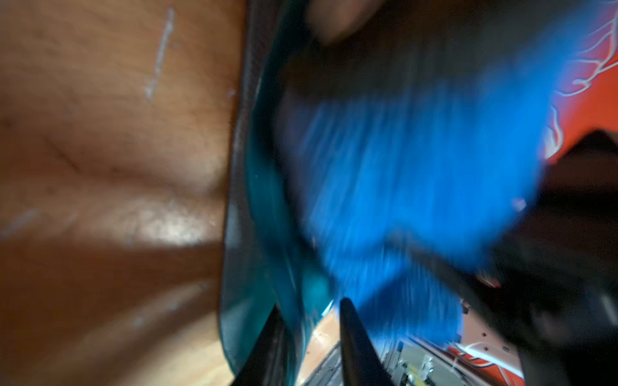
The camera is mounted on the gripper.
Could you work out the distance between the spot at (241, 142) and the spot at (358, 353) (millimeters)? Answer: 75 millimeters
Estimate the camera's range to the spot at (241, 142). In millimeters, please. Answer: 79 millimeters
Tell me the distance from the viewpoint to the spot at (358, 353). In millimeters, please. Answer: 66 millimeters
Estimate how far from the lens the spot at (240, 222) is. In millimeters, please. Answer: 89 millimeters
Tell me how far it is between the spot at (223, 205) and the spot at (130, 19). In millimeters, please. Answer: 53 millimeters
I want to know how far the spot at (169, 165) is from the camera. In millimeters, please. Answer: 62 millimeters
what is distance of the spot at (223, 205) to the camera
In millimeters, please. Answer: 81 millimeters
